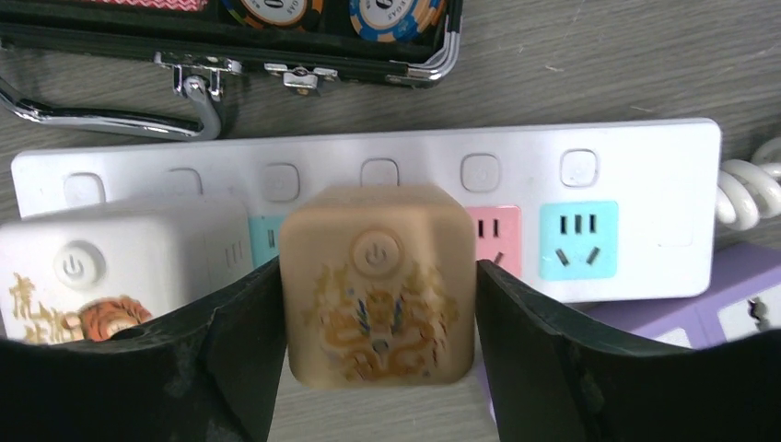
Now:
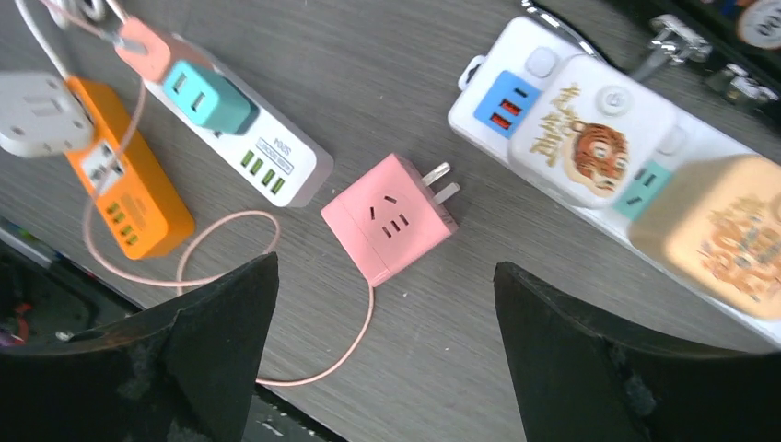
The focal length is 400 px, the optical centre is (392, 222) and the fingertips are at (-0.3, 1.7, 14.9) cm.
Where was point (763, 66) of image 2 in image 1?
[297, 48]
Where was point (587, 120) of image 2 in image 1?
[72, 307]
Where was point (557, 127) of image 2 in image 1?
[51, 338]
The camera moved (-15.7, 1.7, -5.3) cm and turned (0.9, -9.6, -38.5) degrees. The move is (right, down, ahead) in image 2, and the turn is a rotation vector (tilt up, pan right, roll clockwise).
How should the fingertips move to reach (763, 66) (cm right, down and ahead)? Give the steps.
In image 1: (297, 48)
Lens distortion: small
With the camera's turn undone = (297, 48) rotated by (-0.9, 9.6, 38.5) degrees = (486, 56)
Disparity in x = 486 - 763 = -277 px
Pixels from centre = 486 - 392 = 94 px
Depth = (focal length · move right - pixels from centre · move ahead) / disparity = (400 · (-15.7) - 94 · (-5.3)) / (-277) = (-6280 - (-498.2)) / (-277) = -5781.8 / (-277) = 20.9 cm
Right of the camera ≈ 19.6 cm
Down from the camera ≈ -8.2 cm
From the fingertips = (right, down, depth) - fingertips = (19.6, -8.2, 20.9) - (-0.3, 1.7, 14.9) = (19.9, -9.9, 6.0) cm
Between the fingers? no
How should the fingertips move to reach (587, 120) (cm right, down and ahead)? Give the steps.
In image 1: (72, 307)
Lens distortion: small
With the camera's turn undone = (72, 307) rotated by (-0.9, 9.6, 38.5) degrees = (179, 129)
Disparity in x = 179 - 587 = -408 px
Pixels from centre = 179 - 392 = -213 px
Depth = (focal length · move right - pixels from centre · move ahead) / disparity = (400 · (-15.7) - (-213) · (-5.3)) / (-408) = (-6280 - 1128.9) / (-408) = -7408.9 / (-408) = 18.2 cm
Right of the camera = (x - centre x) · depth / focal length = (587 - 392) · 18.2 / 400 = 8.9 cm
Down from the camera = (y - centre y) · depth / focal length = (120 - 222) · 18.2 / 400 = -4.6 cm
From the fingertips = (right, down, depth) - fingertips = (8.9, -4.6, 18.2) - (-0.3, 1.7, 14.9) = (9.2, -6.3, 3.3) cm
Between the fingers? no
